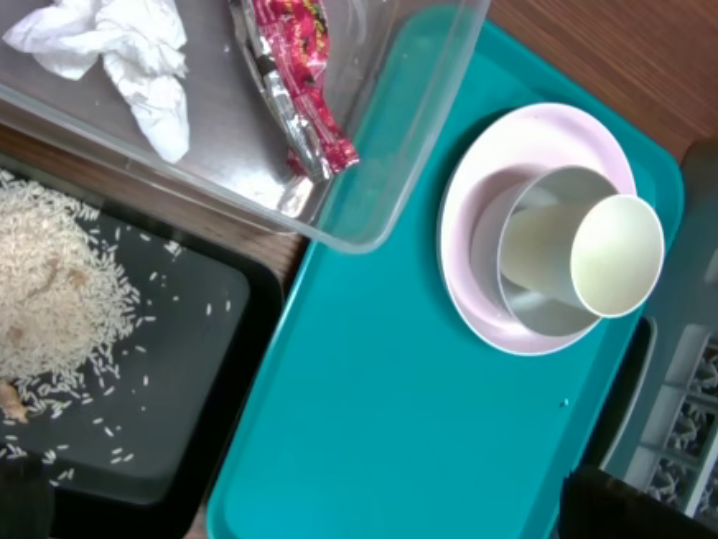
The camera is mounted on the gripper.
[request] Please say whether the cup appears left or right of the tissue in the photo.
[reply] Right
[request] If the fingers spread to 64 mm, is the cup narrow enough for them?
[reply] Nope
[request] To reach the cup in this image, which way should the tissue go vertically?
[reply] Down
